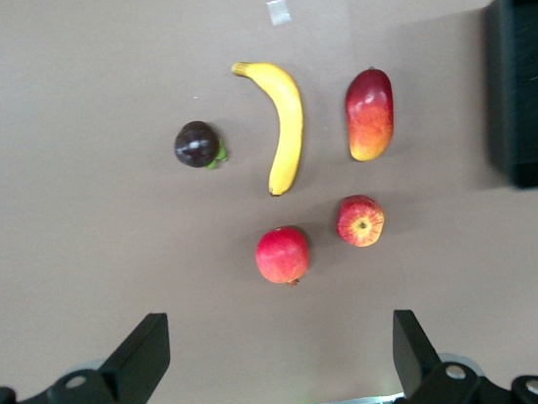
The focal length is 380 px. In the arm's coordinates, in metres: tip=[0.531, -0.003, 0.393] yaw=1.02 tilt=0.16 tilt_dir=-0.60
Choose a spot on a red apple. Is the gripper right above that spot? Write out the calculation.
Red apple: at (359, 216)
Where the gripper would land: (302, 152)
Gap right in the image ≈ 0.076 m
Gap up in the image ≈ -0.078 m
Image right, in the arm's axes = (cos(yaw), sin(yaw)) = (cos(1.02), sin(1.02)) = (0.523, 0.852)
Image up, in the arm's axes = (-sin(yaw), cos(yaw)) = (-0.852, 0.523)
Move = gap right × image right + gap up × image up = 0.076 × (0.523, 0.852) + (-0.078) × (-0.852, 0.523) = (0.106, 0.024) m
Target = tip + move = (0.531, -0.003) + (0.106, 0.024) = (0.637, 0.021) m
Distance to move = √(0.106² + 0.024²) = 0.109 m
Lined up (within 0.02 m)? 0.109 ≥ 0.02, so no
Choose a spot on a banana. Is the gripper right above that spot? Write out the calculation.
Banana: at (270, 78)
Where the gripper would land: (302, 152)
Gap right in the image ≈ -0.038 m
Gap up in the image ≈ 0.102 m
Image right, in the arm's axes = (cos(yaw), sin(yaw)) = (cos(1.02), sin(1.02)) = (0.523, 0.852)
Image up, in the arm's axes = (-sin(yaw), cos(yaw)) = (-0.852, 0.523)
Move = gap right × image right + gap up × image up = -0.038 × (0.523, 0.852) + 0.102 × (-0.852, 0.523) = (-0.107, 0.021) m
Target = tip + move = (0.531, -0.003) + (-0.107, 0.021) = (0.424, 0.018) m
Distance to move = √((-0.107)² + 0.021²) = 0.109 m
Lined up (within 0.02 m)? 0.109 ≥ 0.02, so no
